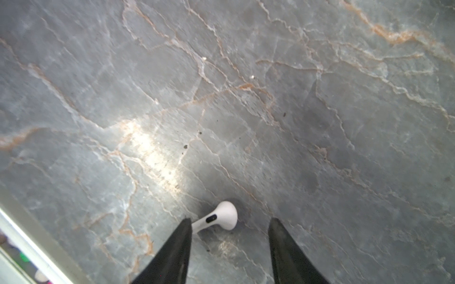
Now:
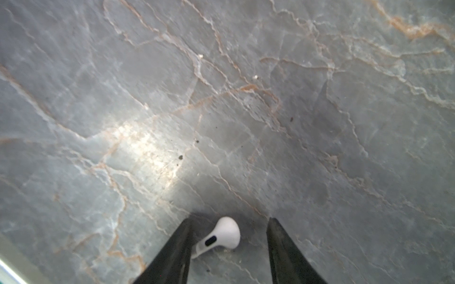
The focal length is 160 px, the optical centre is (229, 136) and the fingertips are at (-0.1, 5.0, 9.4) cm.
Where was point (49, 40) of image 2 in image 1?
[76, 44]
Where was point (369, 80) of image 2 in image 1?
[355, 80]
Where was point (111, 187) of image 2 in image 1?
[124, 172]
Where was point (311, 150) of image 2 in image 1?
[302, 143]
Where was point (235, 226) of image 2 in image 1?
[234, 209]
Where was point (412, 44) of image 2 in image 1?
[393, 49]
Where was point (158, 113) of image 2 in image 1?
[167, 107]
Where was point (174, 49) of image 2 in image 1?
[181, 52]
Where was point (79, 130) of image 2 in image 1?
[98, 121]
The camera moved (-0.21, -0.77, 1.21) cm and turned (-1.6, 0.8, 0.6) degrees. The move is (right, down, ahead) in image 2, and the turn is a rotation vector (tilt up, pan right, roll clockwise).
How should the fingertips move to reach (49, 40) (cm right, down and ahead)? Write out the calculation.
In image 1: (76, 44)
Lens distortion: small
With the camera's turn undone = (76, 44) rotated by (1.6, -0.8, -0.6) degrees = (68, 38)
Parallax in x = 68 - 49 = 19 px
Pixels from centre = 68 - 229 = -161 px
Depth = (focal length * move right - pixels from centre * move ahead) / parallax = (160 * (-0.21) - (-161) * 1.21) / 19 = (-33.6 - (-194.81)) / 19 = 161.21 / 19 = 8.5 cm
Right of the camera ≈ -9.6 cm
Down from the camera ≈ -4.8 cm
Offset = (right, down, depth) - fingertips = (-9.6, -4.8, 8.5) - (-0.1, 5.0, 9.4) = (-9.5, -9.8, -0.9) cm
Would the fingertips close on that exact spot? no
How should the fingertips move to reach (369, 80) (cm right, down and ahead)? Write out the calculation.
In image 1: (355, 80)
Lens distortion: small
With the camera's turn undone = (355, 80) rotated by (1.6, -0.8, -0.6) degrees = (352, 74)
Parallax in x = 352 - 369 = -17 px
Pixels from centre = 352 - 229 = 123 px
Depth = (focal length * move right - pixels from centre * move ahead) / parallax = (160 * (-0.21) - 123 * 1.21) / (-17) = (-33.6 - 148.83) / (-17) = -182.43 / (-17) = 10.7 cm
Right of the camera ≈ 9.4 cm
Down from the camera ≈ -3.5 cm
Offset = (right, down, depth) - fingertips = (9.4, -3.5, 10.7) - (-0.1, 5.0, 9.4) = (9.5, -8.5, 1.3) cm
Would the fingertips close on that exact spot? no
